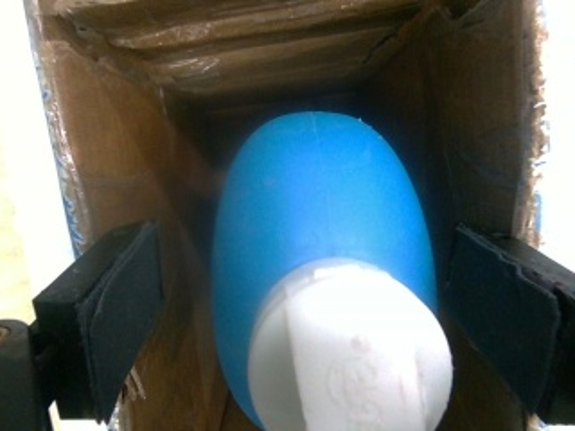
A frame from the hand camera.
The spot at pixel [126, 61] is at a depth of 4.6 inches.
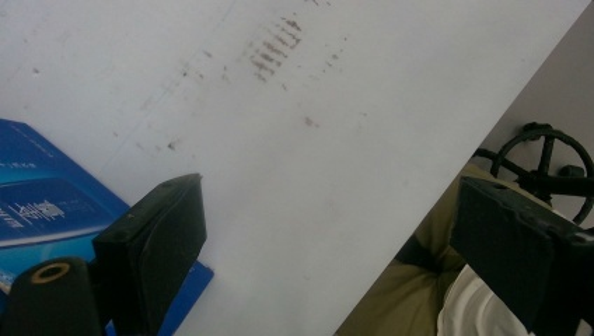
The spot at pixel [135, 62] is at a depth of 12.3 inches.
